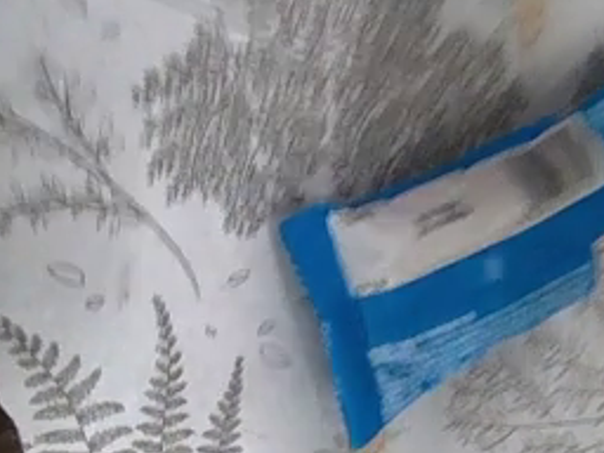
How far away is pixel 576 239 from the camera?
0.919 ft

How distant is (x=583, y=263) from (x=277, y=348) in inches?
3.58

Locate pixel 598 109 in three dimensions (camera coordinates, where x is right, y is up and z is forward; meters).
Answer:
(0.083, 0.032, 0.287)

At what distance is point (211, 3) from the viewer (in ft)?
0.788

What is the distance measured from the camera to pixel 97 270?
0.757ft

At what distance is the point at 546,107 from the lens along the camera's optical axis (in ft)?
0.990

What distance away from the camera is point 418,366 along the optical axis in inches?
10.46

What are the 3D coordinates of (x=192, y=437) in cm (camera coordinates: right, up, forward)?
(-2.7, -5.2, 24.8)

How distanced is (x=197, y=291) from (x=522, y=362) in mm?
116

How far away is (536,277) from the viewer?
0.274 metres

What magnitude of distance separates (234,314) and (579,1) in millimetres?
141

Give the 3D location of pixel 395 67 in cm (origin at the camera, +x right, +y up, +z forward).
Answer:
(2.4, 4.0, 27.0)

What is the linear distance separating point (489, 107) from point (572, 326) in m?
0.078

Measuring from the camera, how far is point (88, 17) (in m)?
0.225

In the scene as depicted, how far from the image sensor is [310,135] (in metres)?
0.258

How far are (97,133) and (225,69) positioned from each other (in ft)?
0.115

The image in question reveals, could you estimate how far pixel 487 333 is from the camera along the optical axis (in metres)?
0.272
